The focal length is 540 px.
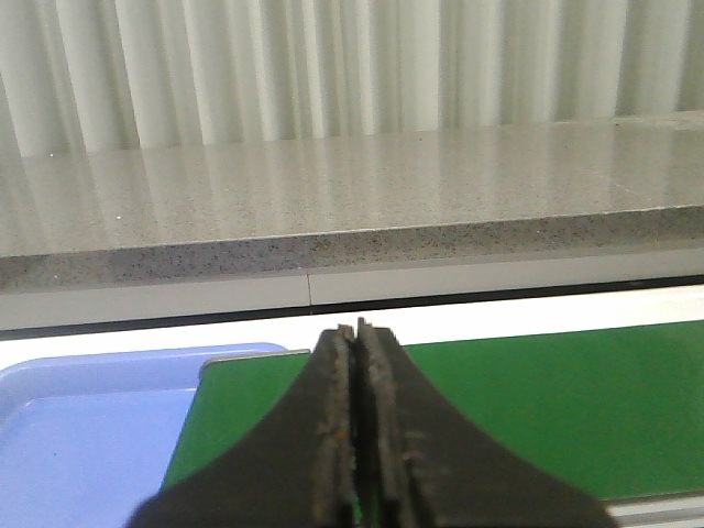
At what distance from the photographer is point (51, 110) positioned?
1044 mm

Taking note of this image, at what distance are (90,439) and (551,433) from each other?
33.3 cm

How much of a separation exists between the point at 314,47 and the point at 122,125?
41.0cm

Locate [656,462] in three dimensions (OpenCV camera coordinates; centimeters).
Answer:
(15.1, 11.1, 27.1)

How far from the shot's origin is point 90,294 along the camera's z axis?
0.570 metres

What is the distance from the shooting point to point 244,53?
1.012 metres

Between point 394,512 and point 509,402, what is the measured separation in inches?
11.05

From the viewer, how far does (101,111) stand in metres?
1.049

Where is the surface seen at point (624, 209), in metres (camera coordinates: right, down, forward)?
(0.278, -0.031, 0.558)

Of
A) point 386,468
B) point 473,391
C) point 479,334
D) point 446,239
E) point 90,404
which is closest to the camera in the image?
point 386,468

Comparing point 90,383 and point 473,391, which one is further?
point 90,383

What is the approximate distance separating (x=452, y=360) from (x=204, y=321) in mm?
324

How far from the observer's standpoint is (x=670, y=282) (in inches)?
23.76

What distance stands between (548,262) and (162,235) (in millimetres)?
414

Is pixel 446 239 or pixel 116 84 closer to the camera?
pixel 446 239

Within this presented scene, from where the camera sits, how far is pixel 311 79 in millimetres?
1024

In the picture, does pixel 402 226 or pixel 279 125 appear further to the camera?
pixel 279 125

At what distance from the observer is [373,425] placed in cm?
8.4

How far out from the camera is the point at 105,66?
3.356ft

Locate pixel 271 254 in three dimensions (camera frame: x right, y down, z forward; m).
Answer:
(-0.085, 0.016, 0.559)

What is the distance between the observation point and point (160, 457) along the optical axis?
392mm

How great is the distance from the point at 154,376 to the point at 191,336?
0.095 m

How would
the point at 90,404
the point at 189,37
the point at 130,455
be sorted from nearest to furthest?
the point at 130,455 < the point at 90,404 < the point at 189,37
